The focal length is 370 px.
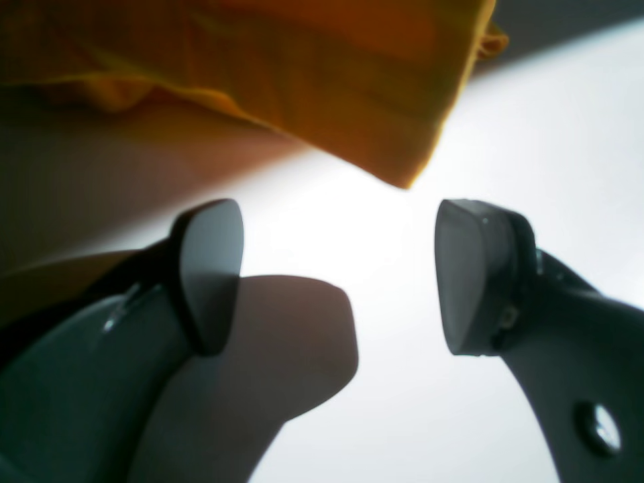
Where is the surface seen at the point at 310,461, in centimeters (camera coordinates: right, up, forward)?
(-0.3, -6.2, 10.3)

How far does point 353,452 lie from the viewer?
4.09 inches

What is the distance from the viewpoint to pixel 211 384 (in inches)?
4.28

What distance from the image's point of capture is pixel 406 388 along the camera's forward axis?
111 millimetres

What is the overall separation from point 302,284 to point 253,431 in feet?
0.149

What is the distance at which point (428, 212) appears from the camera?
0.136m

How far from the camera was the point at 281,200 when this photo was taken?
0.133 m

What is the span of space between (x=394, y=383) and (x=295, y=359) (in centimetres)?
3.2

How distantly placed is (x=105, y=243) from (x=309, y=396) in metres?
0.080

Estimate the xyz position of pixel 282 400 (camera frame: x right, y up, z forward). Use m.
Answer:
(-0.012, -0.047, 0.108)

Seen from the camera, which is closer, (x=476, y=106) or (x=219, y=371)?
(x=219, y=371)

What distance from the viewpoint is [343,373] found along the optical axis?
0.367ft

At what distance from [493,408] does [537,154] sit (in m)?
0.106

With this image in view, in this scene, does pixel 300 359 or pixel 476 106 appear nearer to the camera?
pixel 300 359

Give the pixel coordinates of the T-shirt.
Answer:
(341, 88)

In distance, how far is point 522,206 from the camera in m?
0.139

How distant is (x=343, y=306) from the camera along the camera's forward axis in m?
0.120
